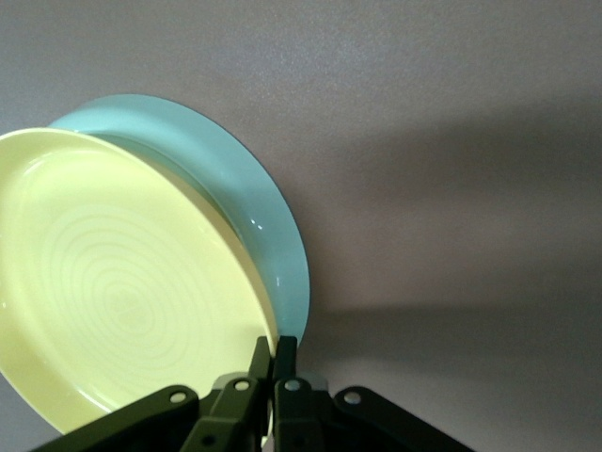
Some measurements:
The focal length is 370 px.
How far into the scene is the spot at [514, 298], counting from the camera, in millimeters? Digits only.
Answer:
146
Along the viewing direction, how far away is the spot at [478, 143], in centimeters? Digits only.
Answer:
13.3
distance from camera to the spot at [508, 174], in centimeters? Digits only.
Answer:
13.3
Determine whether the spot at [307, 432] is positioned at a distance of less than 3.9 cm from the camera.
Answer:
no
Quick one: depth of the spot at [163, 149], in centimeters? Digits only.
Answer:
16.2
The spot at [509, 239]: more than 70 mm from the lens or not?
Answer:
yes
